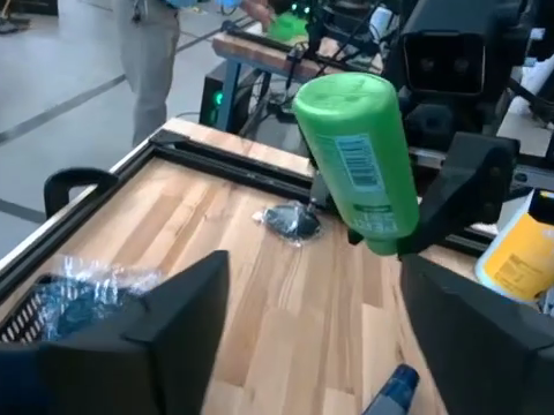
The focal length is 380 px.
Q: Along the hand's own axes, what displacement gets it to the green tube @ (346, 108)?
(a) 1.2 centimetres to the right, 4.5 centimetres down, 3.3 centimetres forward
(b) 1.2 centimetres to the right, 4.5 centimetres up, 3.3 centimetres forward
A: b
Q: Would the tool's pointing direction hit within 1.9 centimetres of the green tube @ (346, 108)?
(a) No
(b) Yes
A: a
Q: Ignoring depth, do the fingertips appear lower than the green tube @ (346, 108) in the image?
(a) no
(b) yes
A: b
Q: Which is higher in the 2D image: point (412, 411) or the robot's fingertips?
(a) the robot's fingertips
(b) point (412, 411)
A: a
